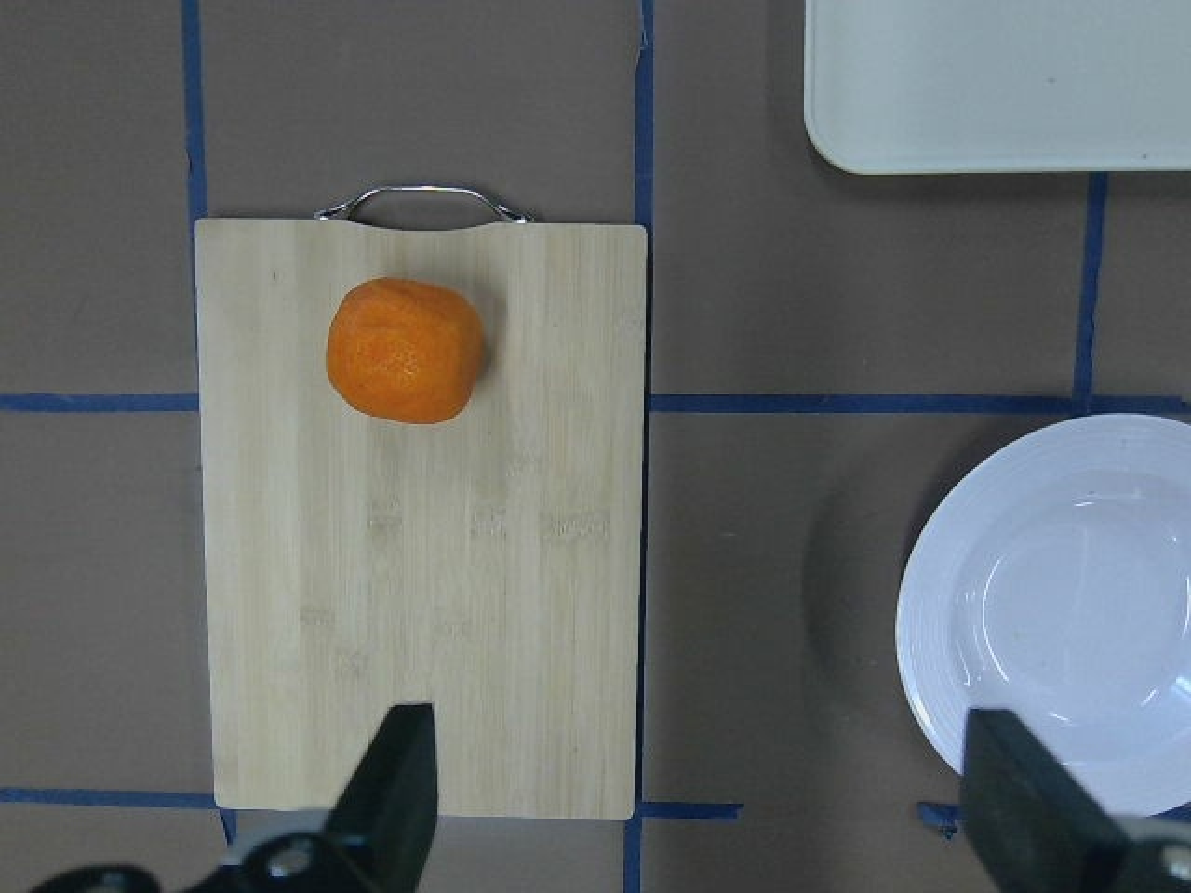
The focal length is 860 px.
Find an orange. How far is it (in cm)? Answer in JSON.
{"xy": [402, 339], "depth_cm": 40.5}
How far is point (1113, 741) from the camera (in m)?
0.480
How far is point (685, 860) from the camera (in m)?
0.515
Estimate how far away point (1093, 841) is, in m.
0.110
